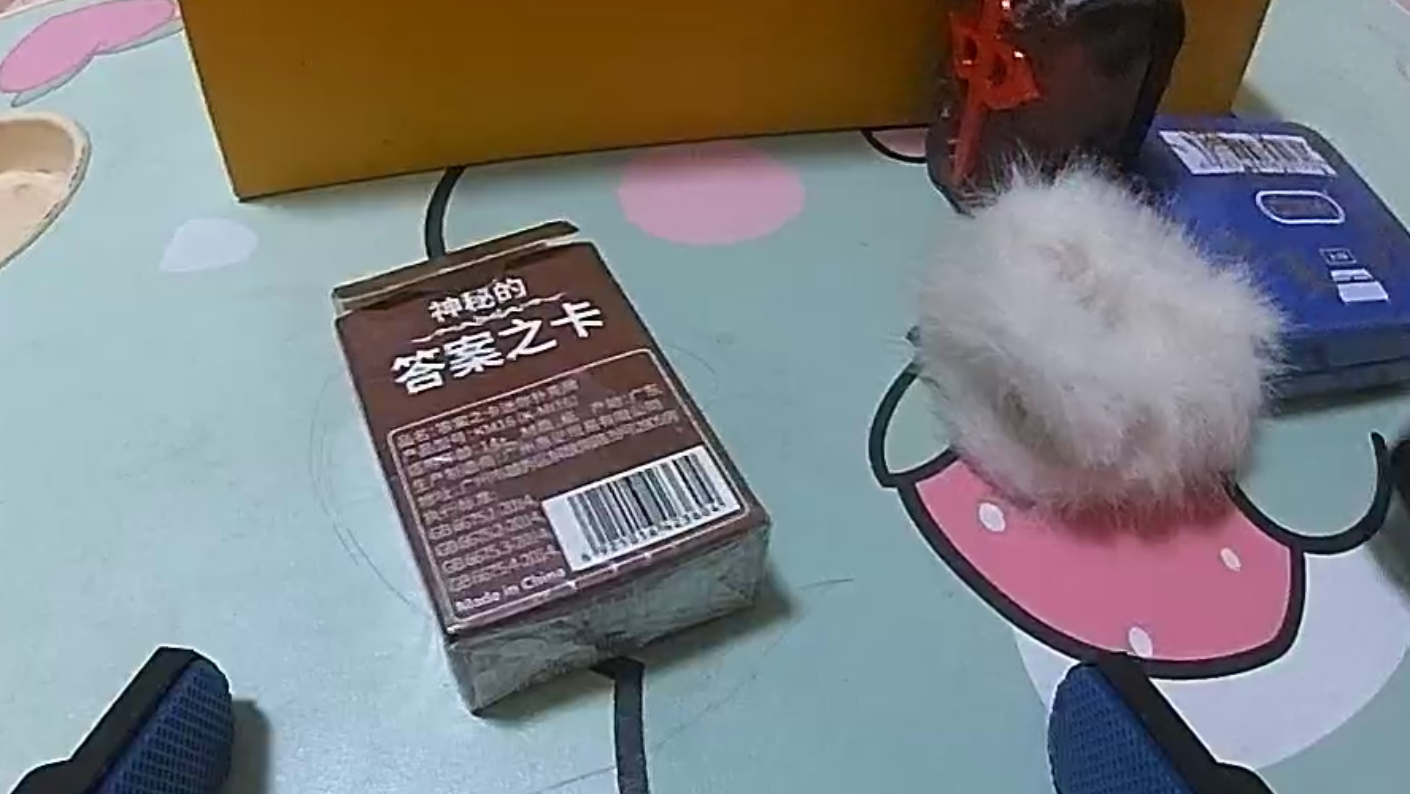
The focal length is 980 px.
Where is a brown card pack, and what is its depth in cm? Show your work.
Location: (551, 467)
Opposite edges: (395, 505), (693, 400)
Size in pixels = √((693 - 395)² + (505 - 400)²) = 316 px
Actual size ≈ 3.9 cm
Distance = focal length · actual size / size in pixels = 980 · 3.9 / 316 = 12.1 cm
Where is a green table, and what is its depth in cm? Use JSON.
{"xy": [2, 528], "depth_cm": 13.3}
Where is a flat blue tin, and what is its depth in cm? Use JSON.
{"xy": [1296, 261], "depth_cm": 14.6}
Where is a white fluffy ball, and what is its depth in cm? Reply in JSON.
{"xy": [1090, 346], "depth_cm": 12.6}
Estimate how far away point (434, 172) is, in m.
0.192
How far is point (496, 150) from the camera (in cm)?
19.0
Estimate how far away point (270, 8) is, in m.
0.158
